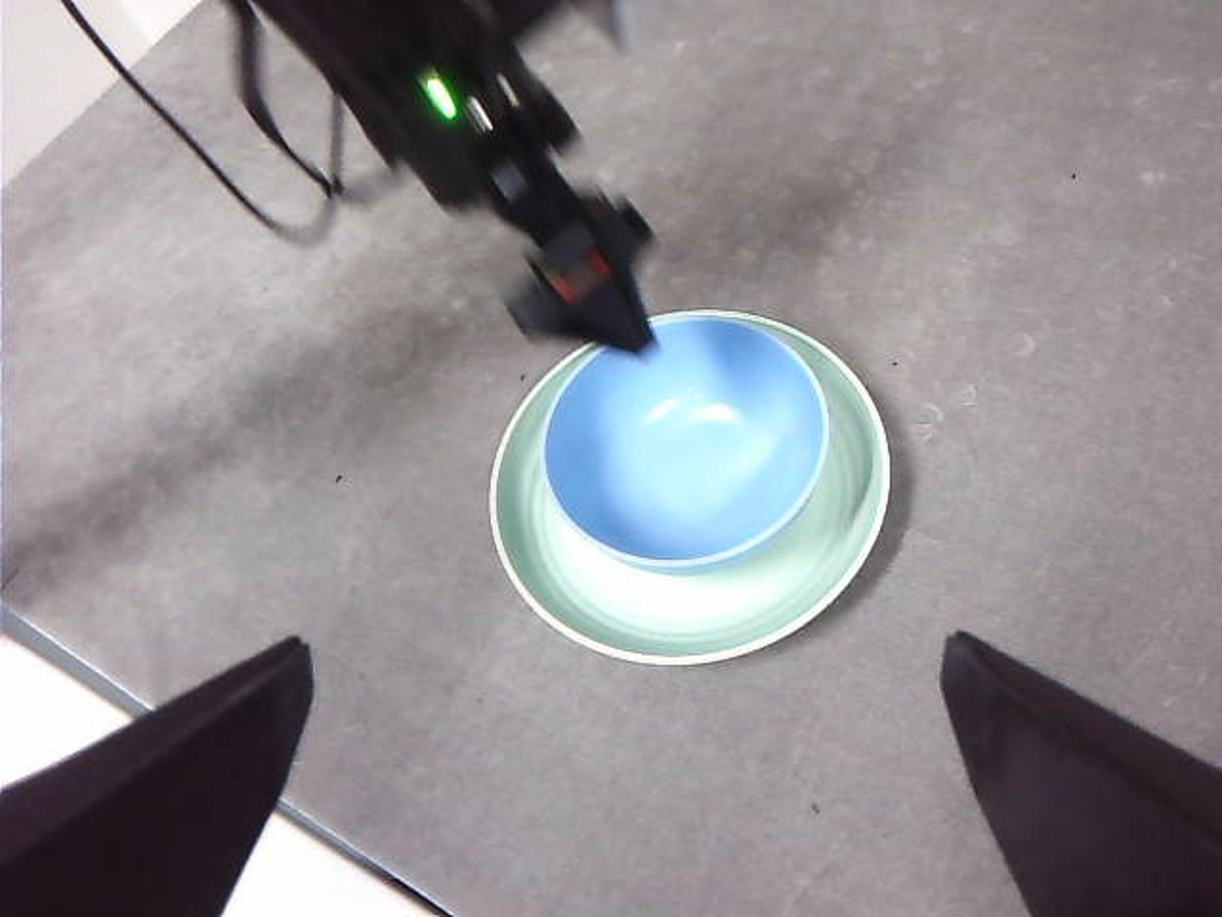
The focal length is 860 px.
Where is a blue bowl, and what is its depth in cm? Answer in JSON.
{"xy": [684, 449], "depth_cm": 46.3}
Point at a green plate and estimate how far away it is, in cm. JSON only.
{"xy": [621, 610], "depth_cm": 42.5}
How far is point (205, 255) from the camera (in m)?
0.632
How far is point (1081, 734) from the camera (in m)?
0.091
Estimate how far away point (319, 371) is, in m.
0.548
